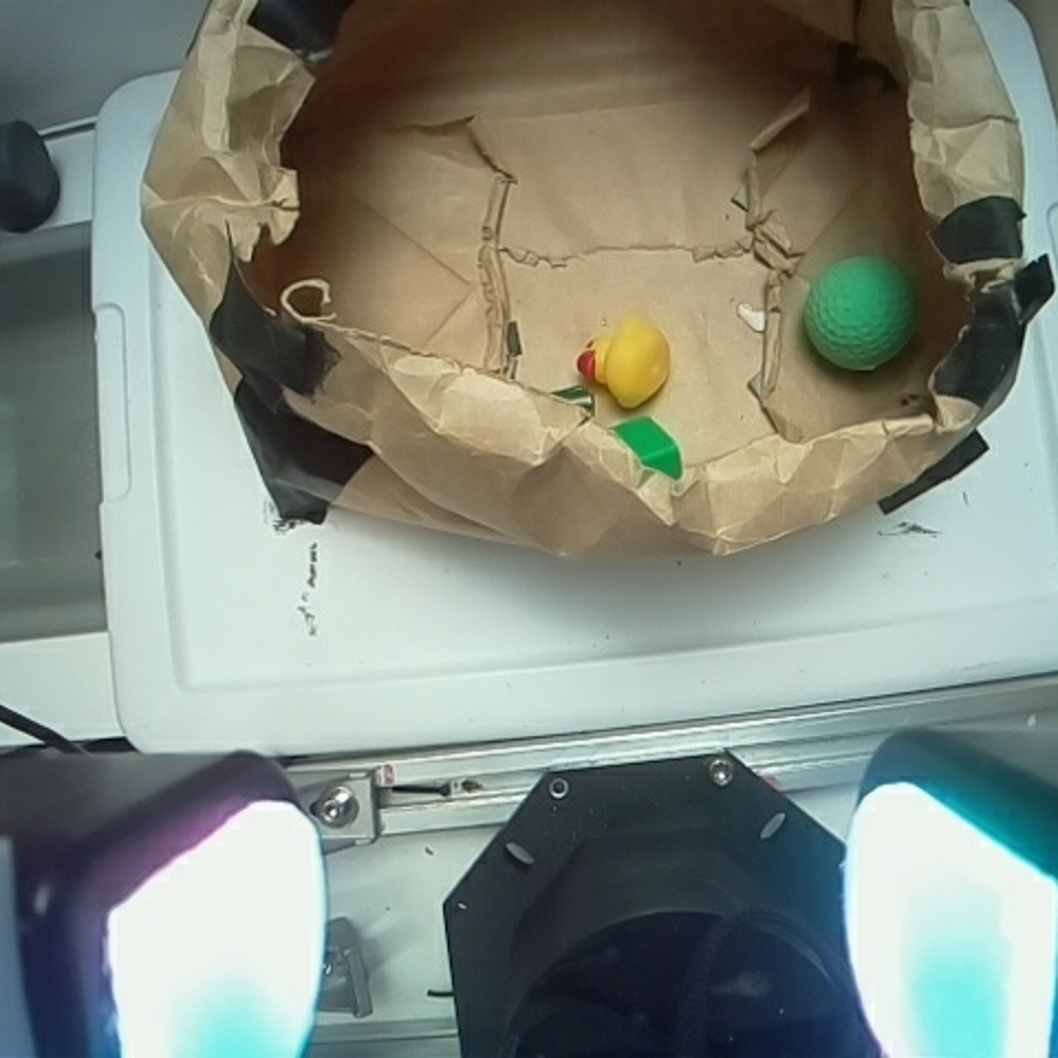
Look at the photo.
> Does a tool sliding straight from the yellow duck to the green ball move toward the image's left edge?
no
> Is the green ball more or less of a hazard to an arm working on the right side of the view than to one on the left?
more
